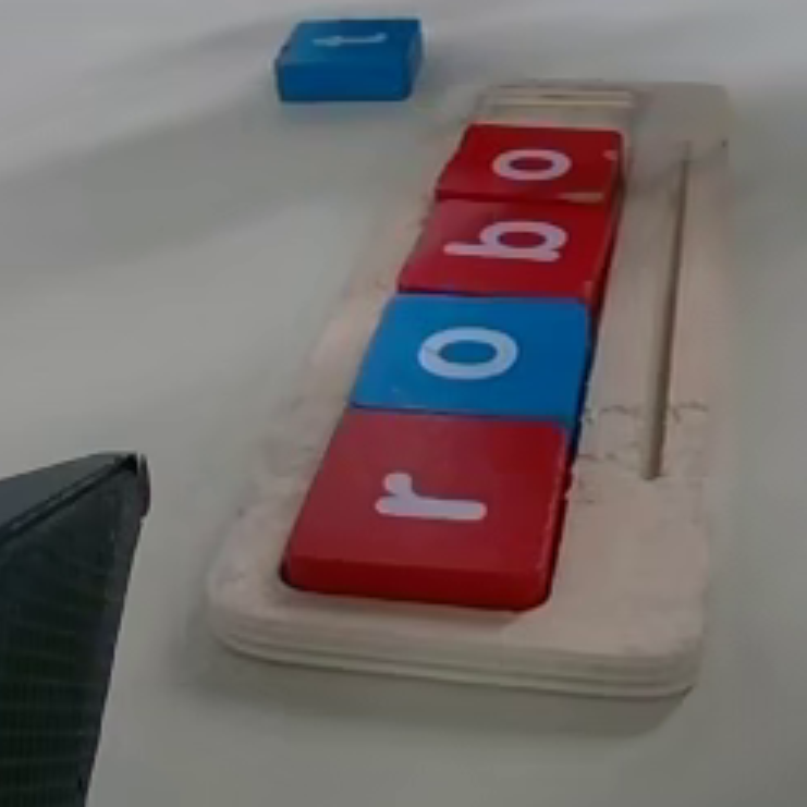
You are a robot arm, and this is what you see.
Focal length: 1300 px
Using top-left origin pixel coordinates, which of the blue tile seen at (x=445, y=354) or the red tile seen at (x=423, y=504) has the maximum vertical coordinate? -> the red tile
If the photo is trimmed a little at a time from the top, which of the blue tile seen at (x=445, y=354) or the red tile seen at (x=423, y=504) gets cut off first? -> the blue tile
